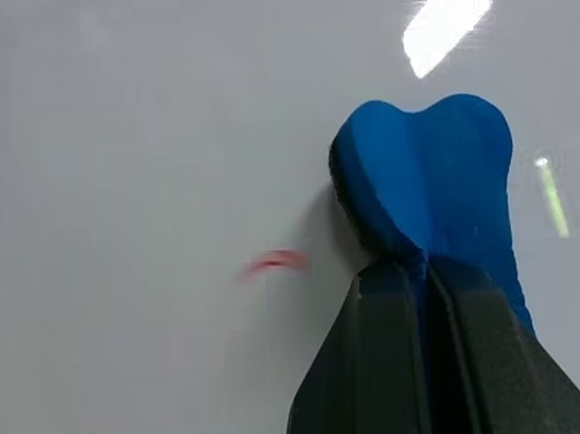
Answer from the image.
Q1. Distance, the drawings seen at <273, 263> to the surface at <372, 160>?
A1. 1.2 inches

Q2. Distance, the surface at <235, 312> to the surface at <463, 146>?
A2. 2.2 inches

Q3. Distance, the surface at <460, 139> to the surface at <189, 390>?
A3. 2.8 inches

